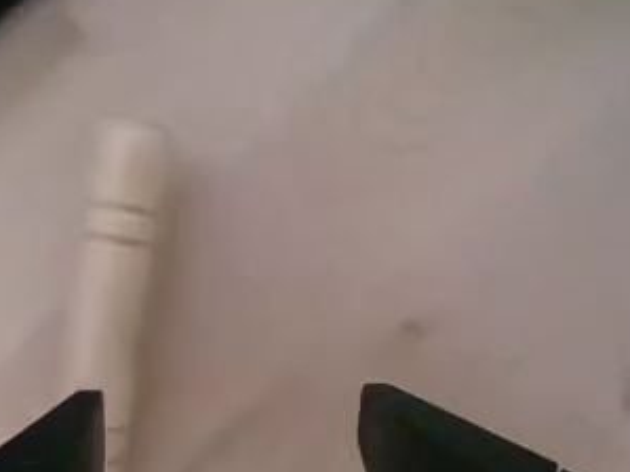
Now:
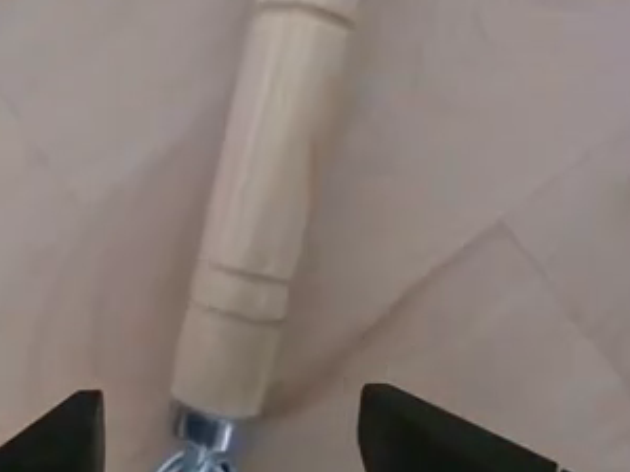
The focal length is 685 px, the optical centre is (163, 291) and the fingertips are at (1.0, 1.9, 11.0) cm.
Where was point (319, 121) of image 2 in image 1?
[132, 314]
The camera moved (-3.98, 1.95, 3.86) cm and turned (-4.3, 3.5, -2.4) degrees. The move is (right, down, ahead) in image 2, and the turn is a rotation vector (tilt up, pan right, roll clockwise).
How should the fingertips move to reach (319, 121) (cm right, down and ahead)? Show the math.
In image 1: (132, 314)
Lens distortion: small
With the camera's turn undone = (132, 314) rotated by (4.3, -3.5, 2.4) degrees = (90, 260)
Disparity in x = 90 - 319 = -229 px
Pixels from centre = 90 - 163 = -73 px
Depth = (focal length · move right - pixels from centre · move ahead) / disparity = (685 · (-3.98) - (-73) · 3.86) / (-229) = (-2726.3 - (-281.78)) / (-229) = -2444.52 / (-229) = 10.7 cm
Right of the camera = (x - centre x) · depth / focal length = (319 - 163) · 10.7 / 685 = 2.4 cm
Down from the camera = (y - centre y) · depth / focal length = (121 - 291) · 10.7 / 685 = -2.7 cm
Offset = (right, down, depth) - fingertips = (2.4, -2.7, 10.7) - (1.0, 1.9, 11.0) = (1.4, -4.6, -0.3) cm
Would closing now pinch that exact spot? no
